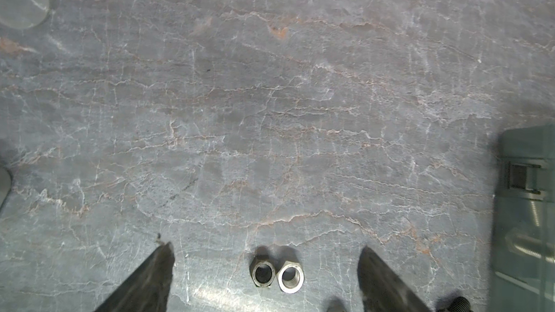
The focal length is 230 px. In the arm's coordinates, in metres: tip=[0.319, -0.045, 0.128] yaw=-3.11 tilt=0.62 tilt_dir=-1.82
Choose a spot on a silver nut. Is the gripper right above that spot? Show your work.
Silver nut: at (263, 271)
Spot straight below the gripper: (237, 200)
Error right in the image ≈ 0.022 m
Error up in the image ≈ -0.056 m
Image right, in the arm's axes = (cos(yaw), sin(yaw)) = (cos(-3.11), sin(-3.11)) = (-1.000, -0.032)
Image up, in the arm's axes = (-sin(yaw), cos(yaw)) = (0.032, -1.000)
Move = error right × image right + error up × image up = 0.022 × (-1.000, -0.032) + (-0.056) × (0.032, -1.000) = (-0.024, 0.055) m
New position = tip + move = (0.319, -0.045) + (-0.024, 0.055) = (0.295, 0.010) m
Length of the move = √((-0.024)² + 0.055²) = 0.060 m
Lined up (within 0.02 m)? 0.060 ≥ 0.02, so no
